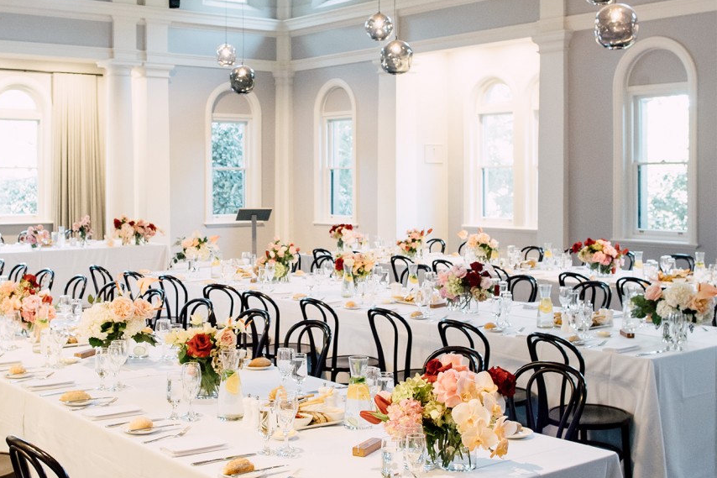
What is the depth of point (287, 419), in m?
3.213
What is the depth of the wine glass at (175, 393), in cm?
367.0
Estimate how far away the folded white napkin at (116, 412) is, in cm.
389.8
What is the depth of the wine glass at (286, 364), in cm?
388.3
